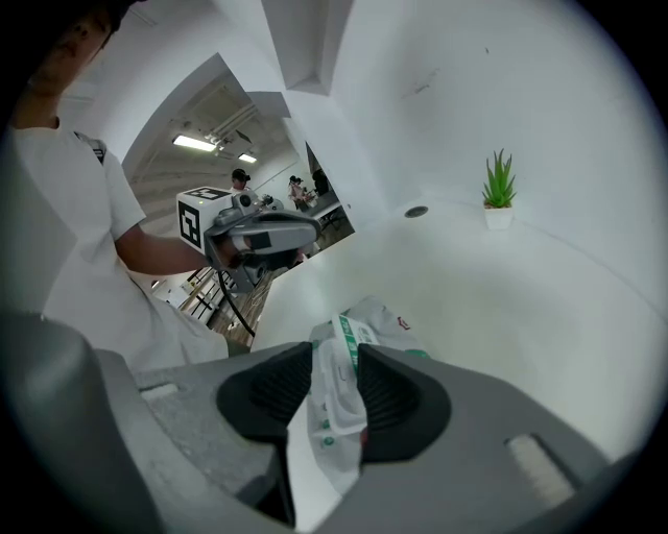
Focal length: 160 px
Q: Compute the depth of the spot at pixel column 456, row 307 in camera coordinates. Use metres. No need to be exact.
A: The camera is 0.17 m from the spot at pixel column 456, row 307.
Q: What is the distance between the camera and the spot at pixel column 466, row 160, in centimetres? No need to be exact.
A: Its depth is about 24 cm.
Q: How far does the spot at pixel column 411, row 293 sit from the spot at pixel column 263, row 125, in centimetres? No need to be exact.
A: Close to 519 cm.
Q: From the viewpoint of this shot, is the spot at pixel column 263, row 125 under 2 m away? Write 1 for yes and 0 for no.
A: 0
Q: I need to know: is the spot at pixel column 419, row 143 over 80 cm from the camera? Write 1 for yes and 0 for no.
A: 0
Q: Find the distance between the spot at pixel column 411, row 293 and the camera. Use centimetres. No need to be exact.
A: Approximately 23 cm.
